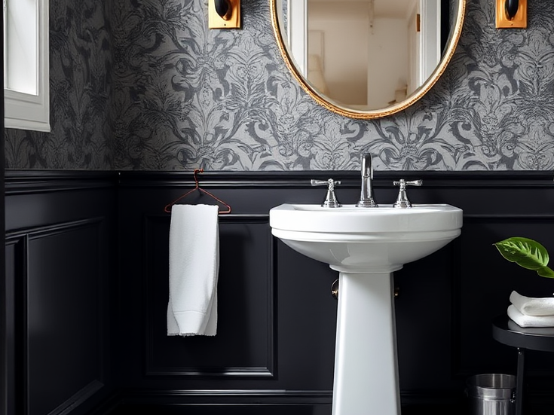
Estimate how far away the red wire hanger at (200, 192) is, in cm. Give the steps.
Edges: (164, 206), (231, 206)
Actual span ≈ 23.8 cm
Span in pixels = 231 − 164 = 67 px
Focal length ≈ 800 px
Distance = focal length × actual span ÷ span in pixels = 800 × 23.8 ÷ 67 = 284.2 cm
